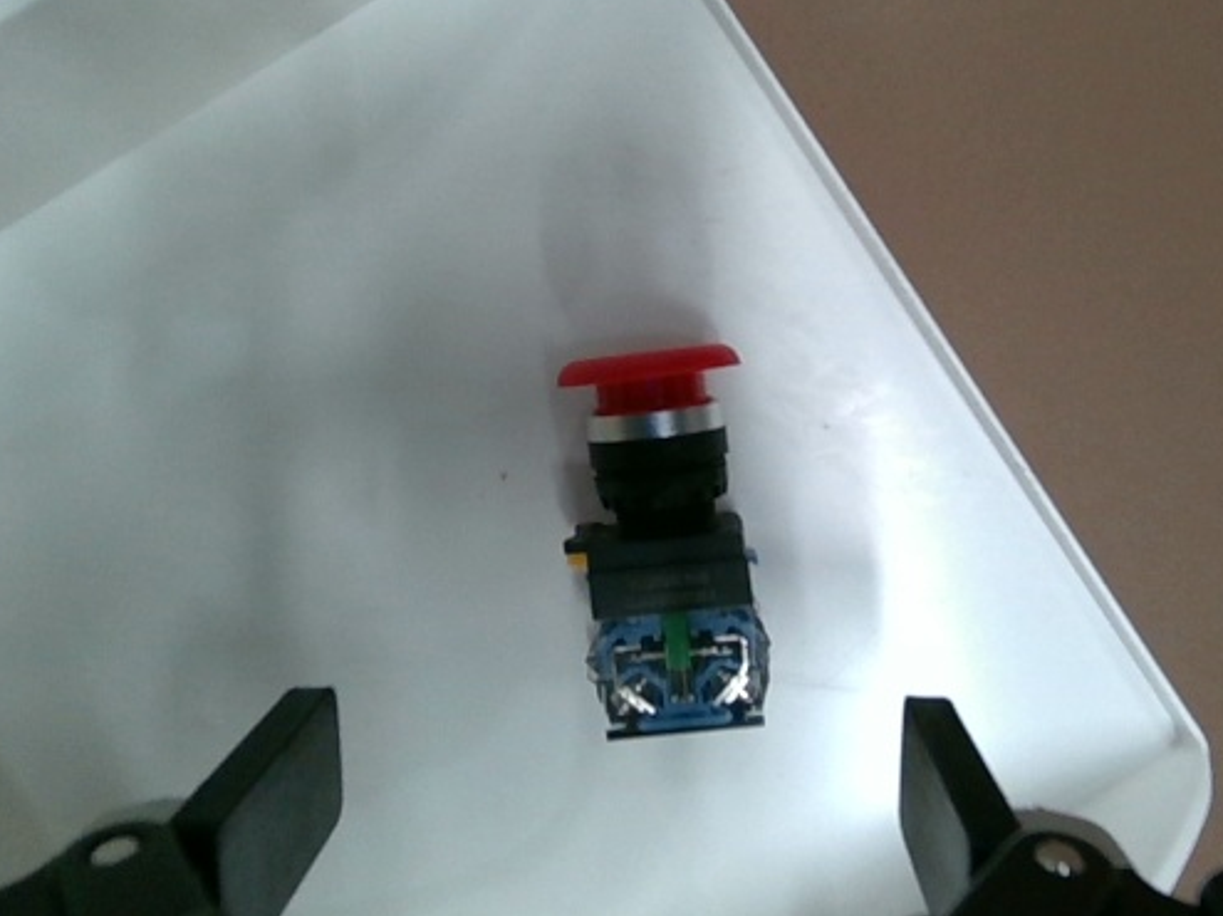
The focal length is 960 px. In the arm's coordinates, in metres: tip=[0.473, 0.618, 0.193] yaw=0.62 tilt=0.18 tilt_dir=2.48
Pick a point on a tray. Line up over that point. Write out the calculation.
Tray: at (427, 491)
Spot straight below the gripper: (650, 657)
Error right in the picture ≈ -0.058 m
Error up in the picture ≈ 0.034 m
Picture right, in the arm's axes = (cos(yaw), sin(yaw)) = (cos(0.62), sin(0.62)) = (0.814, 0.581)
Picture up, in the arm's axes = (-sin(yaw), cos(yaw)) = (-0.581, 0.814)
Move = error right * picture right + error up * picture up = -0.058 * (0.814, 0.581) + 0.034 * (-0.581, 0.814) = (-0.067, -0.006) m
New position = tip + move = (0.473, 0.618) + (-0.067, -0.006) = (0.406, 0.612) m
Length of the move = sqrt((-0.067)^2 + (-0.006)^2) = 0.067 m
Lined up before moving (within 0.02 m)? 0.067 >= 0.02, so no
